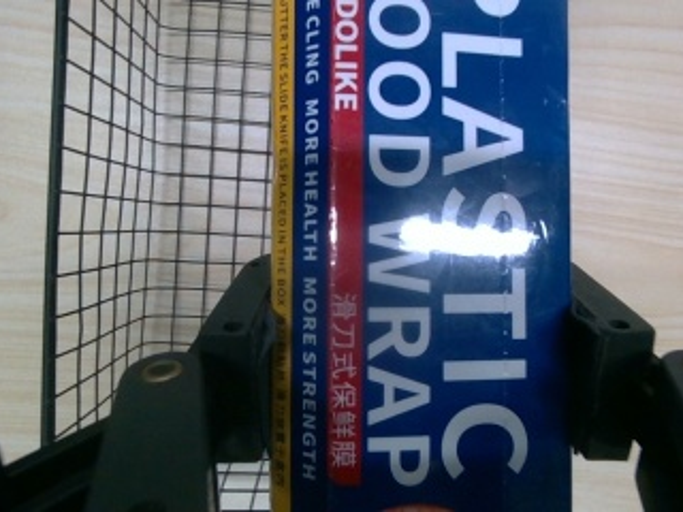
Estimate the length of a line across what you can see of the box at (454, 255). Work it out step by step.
Physical size ≈ 5.0 cm
Edge pixels: (274, 255), (568, 255)
Size in pixels = 568 - 274 = 294 px
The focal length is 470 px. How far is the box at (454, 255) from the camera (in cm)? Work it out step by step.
Depth = focal length * physical size / size in pixels = 470 * 5.0 / 294 = 8.0 cm
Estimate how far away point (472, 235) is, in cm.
7.7
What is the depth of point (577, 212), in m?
0.22
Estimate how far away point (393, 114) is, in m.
0.08
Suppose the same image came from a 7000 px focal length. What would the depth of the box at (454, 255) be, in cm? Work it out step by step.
Depth = focal length * physical size / size in pixels = 7000 * 5.0 / 294 = 119.0 cm
